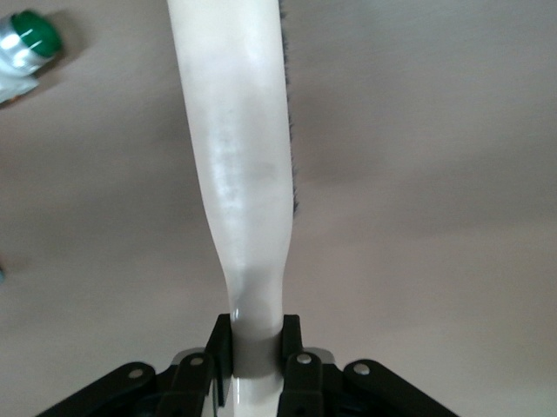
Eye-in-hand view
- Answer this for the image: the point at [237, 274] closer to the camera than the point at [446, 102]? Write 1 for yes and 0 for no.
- 1
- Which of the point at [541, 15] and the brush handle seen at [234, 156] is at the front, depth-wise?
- The brush handle seen at [234, 156], it seems.
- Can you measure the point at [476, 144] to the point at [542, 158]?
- Roughly 1.7 inches.
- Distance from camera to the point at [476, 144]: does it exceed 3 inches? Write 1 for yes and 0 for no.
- 1
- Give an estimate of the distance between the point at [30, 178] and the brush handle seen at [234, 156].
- The distance is about 8.2 inches.
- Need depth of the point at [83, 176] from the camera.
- Maybe 9.5 inches.
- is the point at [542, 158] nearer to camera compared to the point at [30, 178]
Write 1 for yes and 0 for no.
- 1
